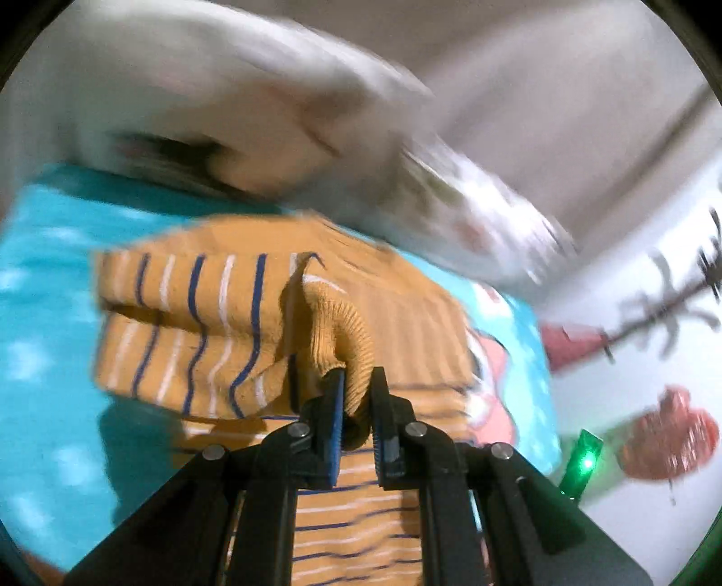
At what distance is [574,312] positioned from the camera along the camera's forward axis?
2.783 ft

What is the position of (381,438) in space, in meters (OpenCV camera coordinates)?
(0.007, 0.040, 0.074)

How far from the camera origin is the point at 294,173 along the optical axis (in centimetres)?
30.9

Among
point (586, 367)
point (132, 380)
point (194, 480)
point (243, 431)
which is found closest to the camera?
point (194, 480)

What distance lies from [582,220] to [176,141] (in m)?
0.766

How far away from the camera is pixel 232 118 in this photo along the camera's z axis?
0.185 m

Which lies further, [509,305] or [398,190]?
[509,305]

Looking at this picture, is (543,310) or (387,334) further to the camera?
(543,310)

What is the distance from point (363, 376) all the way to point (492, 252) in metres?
0.467

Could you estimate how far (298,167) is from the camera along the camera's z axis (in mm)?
293

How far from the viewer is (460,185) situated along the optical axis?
1.173 feet

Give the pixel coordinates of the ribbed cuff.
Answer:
(348, 334)

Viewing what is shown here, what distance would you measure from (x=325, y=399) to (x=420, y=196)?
1.179 feet

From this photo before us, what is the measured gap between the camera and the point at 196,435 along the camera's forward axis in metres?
0.197

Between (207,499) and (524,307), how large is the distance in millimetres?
863

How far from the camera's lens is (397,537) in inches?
8.96

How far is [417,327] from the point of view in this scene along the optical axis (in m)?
0.385

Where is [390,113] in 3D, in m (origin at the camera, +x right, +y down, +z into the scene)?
(0.043, -0.242, 0.296)
